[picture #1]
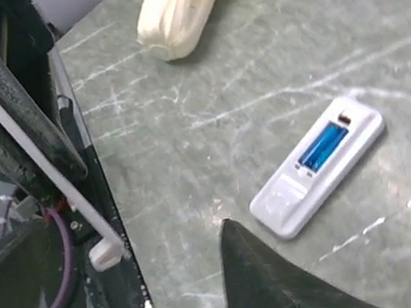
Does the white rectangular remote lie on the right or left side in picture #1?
Right.

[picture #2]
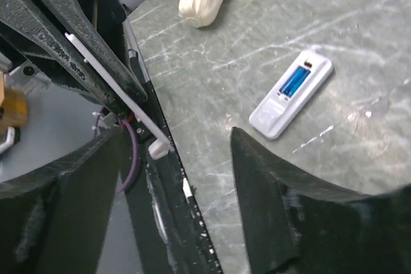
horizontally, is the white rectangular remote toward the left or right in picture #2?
Right.

